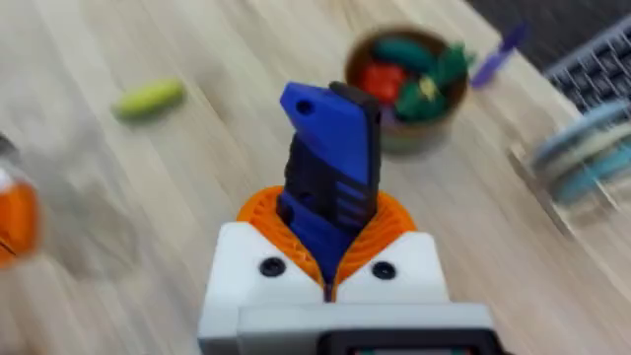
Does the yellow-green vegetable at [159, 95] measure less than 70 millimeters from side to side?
Yep.
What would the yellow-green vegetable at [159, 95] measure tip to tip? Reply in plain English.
Maybe 90 millimeters.
